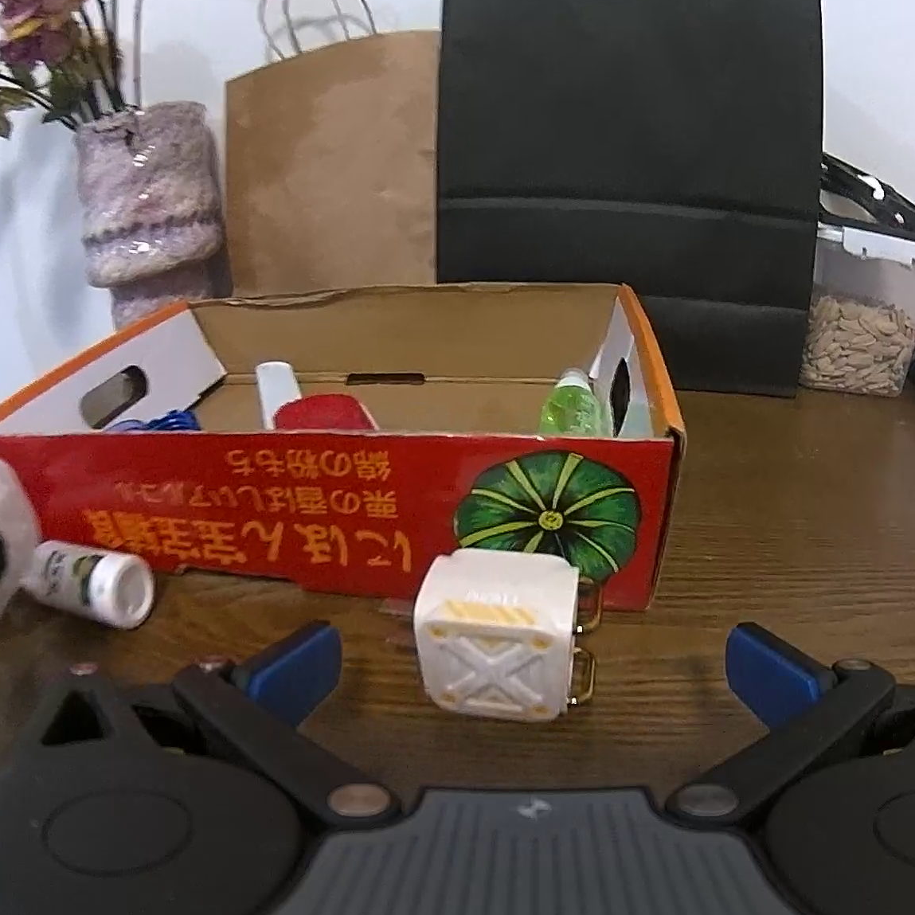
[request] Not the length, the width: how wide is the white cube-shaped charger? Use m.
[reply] 0.044
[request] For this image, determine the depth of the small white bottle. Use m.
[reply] 0.178
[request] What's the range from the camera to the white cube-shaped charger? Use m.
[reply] 0.153
